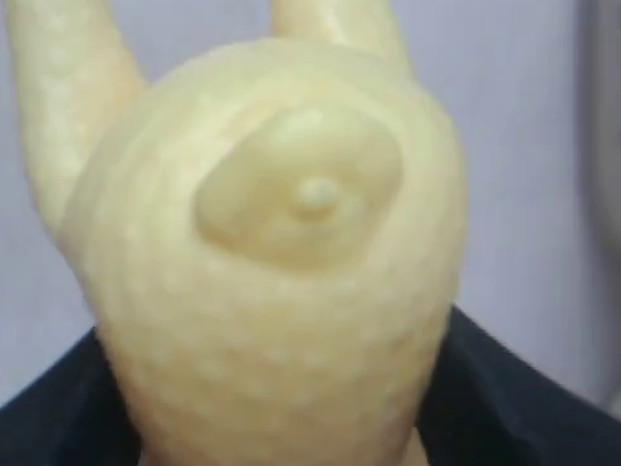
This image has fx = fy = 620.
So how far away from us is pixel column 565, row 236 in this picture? It's roughly 0.260 meters from the lens.
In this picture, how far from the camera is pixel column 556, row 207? Roughly 0.257 meters from the viewpoint.
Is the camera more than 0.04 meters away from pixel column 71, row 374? yes
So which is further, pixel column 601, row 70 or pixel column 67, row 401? pixel column 601, row 70
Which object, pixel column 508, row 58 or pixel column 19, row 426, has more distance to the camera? pixel column 508, row 58
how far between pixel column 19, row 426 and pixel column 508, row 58 The distance is about 0.223 meters.
